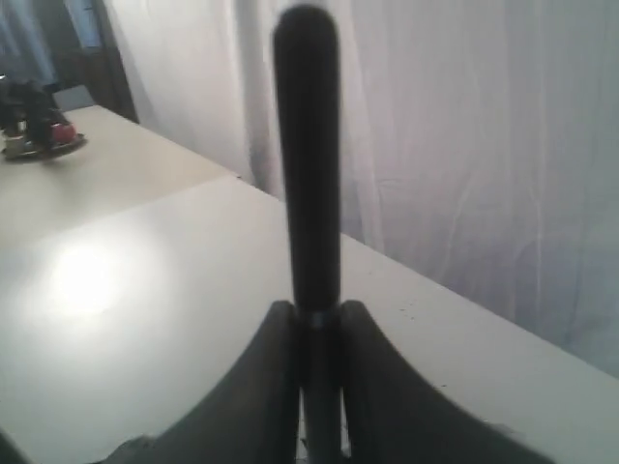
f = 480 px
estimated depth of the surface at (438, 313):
64 centimetres
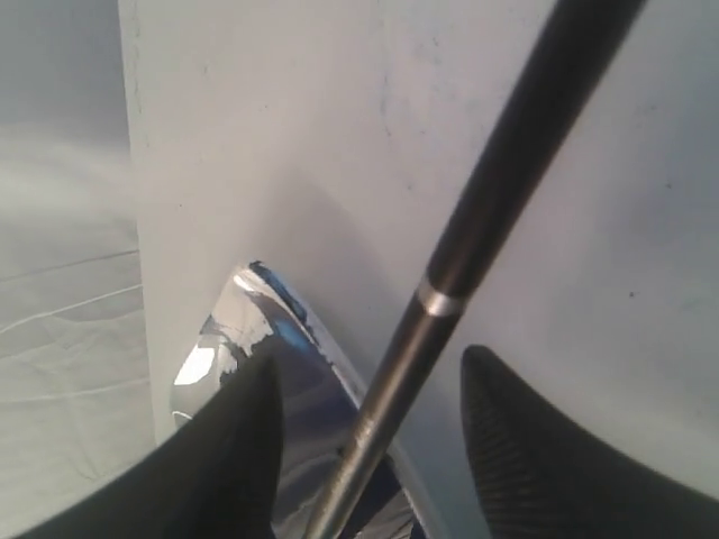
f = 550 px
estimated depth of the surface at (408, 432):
19 centimetres
